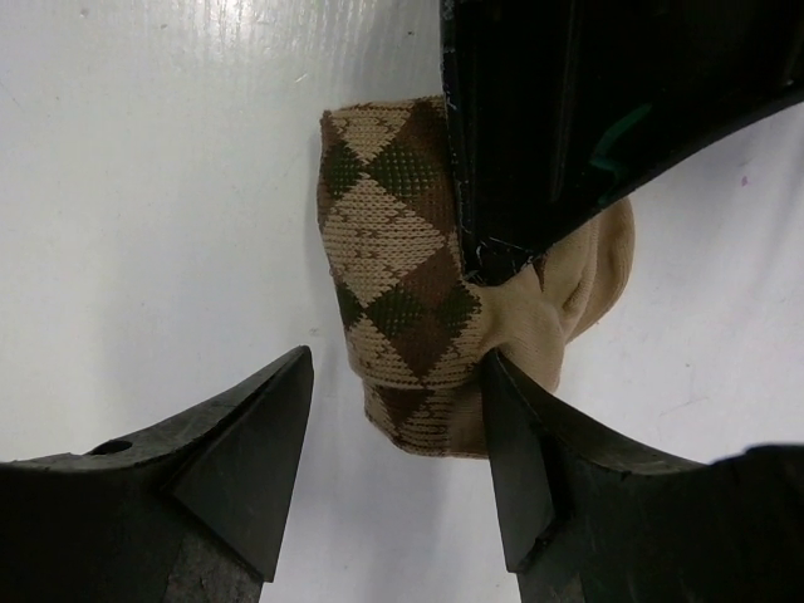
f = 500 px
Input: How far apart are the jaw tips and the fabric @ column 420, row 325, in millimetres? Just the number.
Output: 20
